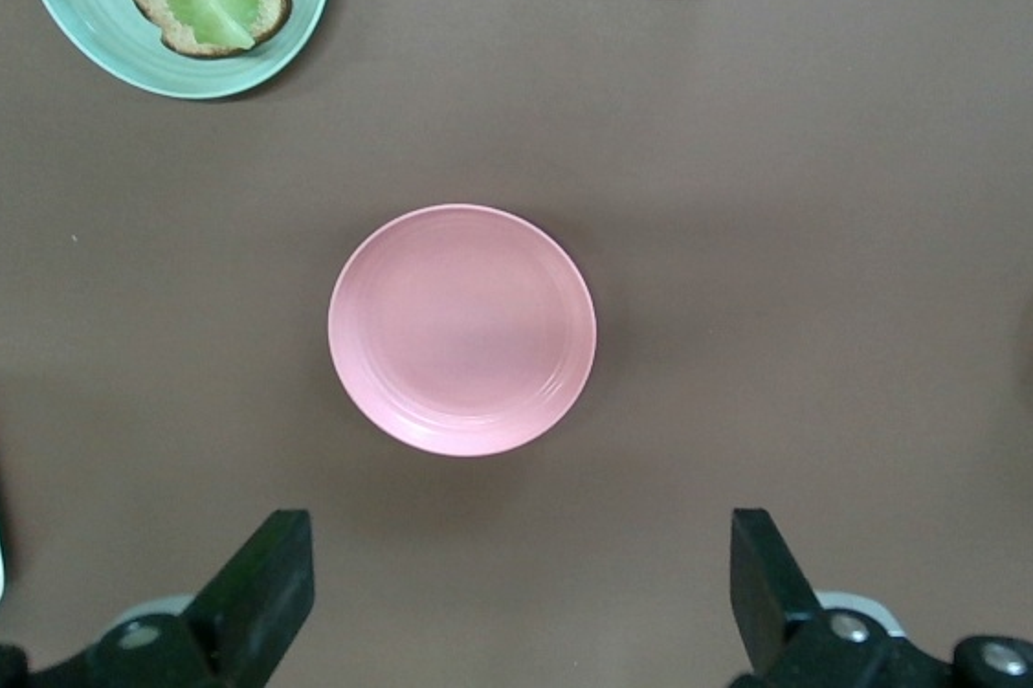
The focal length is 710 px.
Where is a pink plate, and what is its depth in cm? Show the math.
Position in the image: (463, 320)
Edge pixels: (369, 237), (555, 423)
Apparent size = sqrt((555 - 369)**2 + (423 - 237)**2) = 263 px
True size ~ 19.8 cm
Distance from the camera = focal length * true size / apparent size = 710 * 19.8 / 263 = 53.5 cm
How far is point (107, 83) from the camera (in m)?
0.502
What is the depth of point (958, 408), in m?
0.573
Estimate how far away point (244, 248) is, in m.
0.533
